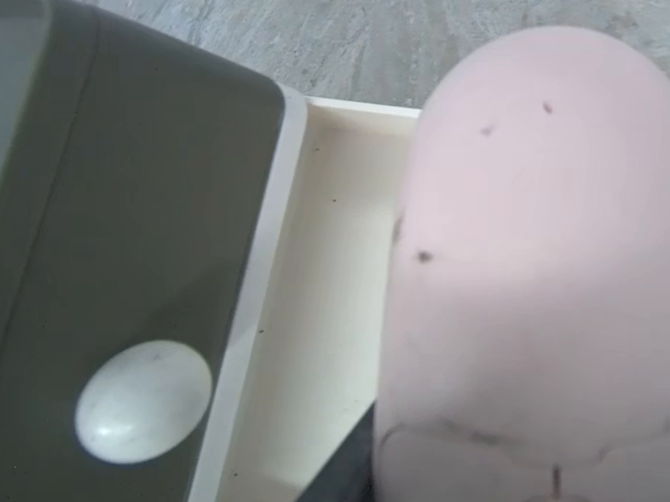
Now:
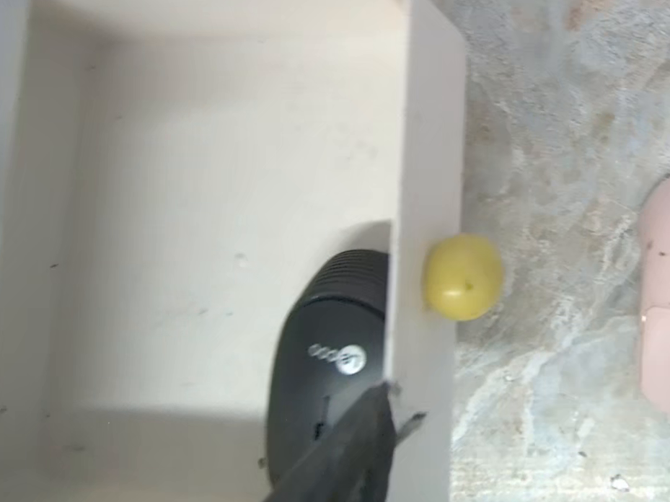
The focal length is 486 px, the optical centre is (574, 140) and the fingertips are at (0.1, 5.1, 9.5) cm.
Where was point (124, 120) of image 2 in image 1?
[339, 204]
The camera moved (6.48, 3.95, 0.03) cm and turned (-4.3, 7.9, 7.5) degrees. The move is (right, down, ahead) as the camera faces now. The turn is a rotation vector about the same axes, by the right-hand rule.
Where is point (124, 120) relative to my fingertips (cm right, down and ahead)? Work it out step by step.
In image 1: (339, 204)
Lens distortion: small
With the camera's turn undone = (339, 204) rotated by (4.3, -7.9, -7.5) degrees = (262, 208)
Shift in x = 262 - 124 = 138 px
Pixels from centre = 262 - 574 = -312 px
Depth = (focal length · move right - pixels from centre · move ahead) / shift = (486 · 6.48 - (-312) · 0.03) / 138 = (3149.28 - (-9.36)) / 138 = 3158.64 / 138 = 22.9 cm
Right of the camera = (x - centre x) · depth / focal length = (124 - 574) · 22.9 / 486 = -21.2 cm
Down from the camera = (y - centre y) · depth / focal length = (120 - 140) · 22.9 / 486 = -0.9 cm
Offset = (right, down, depth) - fingertips = (-21.2, -0.9, 22.9) - (0.1, 5.1, 9.5) = (-21.3, -6.0, 13.4) cm
Between the fingers? no
